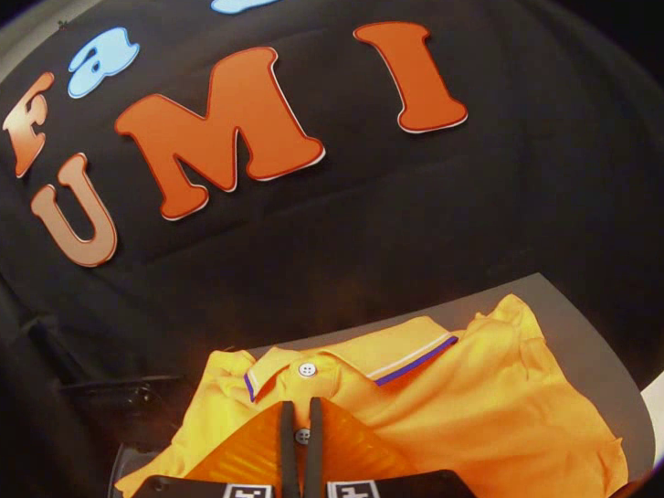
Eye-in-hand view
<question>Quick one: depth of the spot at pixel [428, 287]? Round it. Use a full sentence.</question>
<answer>The spot at pixel [428, 287] is at a depth of 70 centimetres.</answer>
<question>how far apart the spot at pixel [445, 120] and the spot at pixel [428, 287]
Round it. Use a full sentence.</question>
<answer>As the crow flies, the spot at pixel [445, 120] to the spot at pixel [428, 287] is 44 centimetres.</answer>
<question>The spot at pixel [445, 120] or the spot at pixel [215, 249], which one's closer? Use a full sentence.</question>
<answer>The nearer to the camera, of the spot at pixel [215, 249] and the spot at pixel [445, 120], is the spot at pixel [445, 120].</answer>
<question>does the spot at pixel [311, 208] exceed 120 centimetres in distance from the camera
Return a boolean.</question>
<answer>False</answer>
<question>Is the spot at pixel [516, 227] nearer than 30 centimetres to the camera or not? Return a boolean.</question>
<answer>False</answer>
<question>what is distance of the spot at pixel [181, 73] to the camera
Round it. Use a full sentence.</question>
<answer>From where the picture was taken, the spot at pixel [181, 73] is about 46 centimetres away.</answer>
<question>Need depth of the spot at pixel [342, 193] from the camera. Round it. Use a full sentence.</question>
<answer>Relative to the camera, the spot at pixel [342, 193] sits at a depth of 60 centimetres.</answer>
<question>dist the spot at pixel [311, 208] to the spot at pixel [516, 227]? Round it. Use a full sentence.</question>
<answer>As the crow flies, the spot at pixel [311, 208] to the spot at pixel [516, 227] is 50 centimetres.</answer>
